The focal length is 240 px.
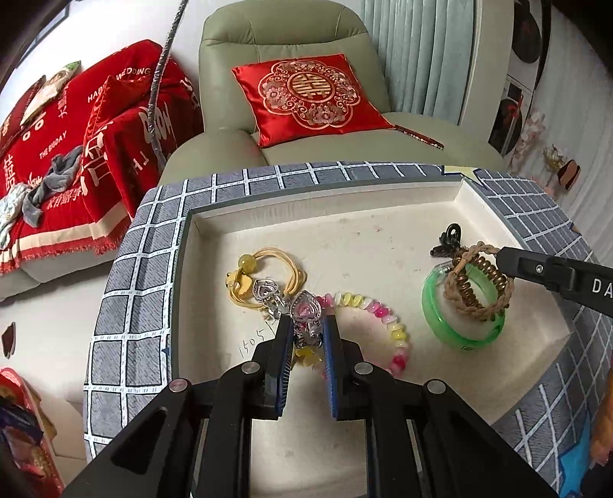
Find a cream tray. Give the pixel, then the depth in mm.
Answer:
[345, 215], 216 mm

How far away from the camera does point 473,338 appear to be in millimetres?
136

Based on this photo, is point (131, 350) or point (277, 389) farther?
point (131, 350)

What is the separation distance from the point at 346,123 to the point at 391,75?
639 millimetres

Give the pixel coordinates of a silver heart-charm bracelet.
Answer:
(305, 310)

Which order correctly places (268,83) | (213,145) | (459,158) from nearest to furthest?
(213,145) → (459,158) → (268,83)

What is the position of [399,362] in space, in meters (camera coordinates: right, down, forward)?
(0.055, 0.061, 0.127)

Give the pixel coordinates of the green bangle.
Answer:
(460, 330)

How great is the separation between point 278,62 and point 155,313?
2.667 ft

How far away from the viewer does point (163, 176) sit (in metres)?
0.39

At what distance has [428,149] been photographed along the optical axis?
0.53 m

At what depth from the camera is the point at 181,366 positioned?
105 mm

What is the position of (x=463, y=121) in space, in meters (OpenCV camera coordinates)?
(0.657, -0.599, 0.719)

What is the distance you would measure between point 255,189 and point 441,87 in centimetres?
92.6

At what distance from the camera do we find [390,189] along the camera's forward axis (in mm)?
210

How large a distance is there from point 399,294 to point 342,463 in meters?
0.12

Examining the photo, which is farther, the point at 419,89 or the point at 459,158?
the point at 419,89

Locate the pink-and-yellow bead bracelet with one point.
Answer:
(387,330)

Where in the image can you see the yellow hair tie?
[268, 268]

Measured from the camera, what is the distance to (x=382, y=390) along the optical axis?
0.220 feet

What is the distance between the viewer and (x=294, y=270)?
167mm

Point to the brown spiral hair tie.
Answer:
(483,268)

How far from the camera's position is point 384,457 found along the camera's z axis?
4.1cm
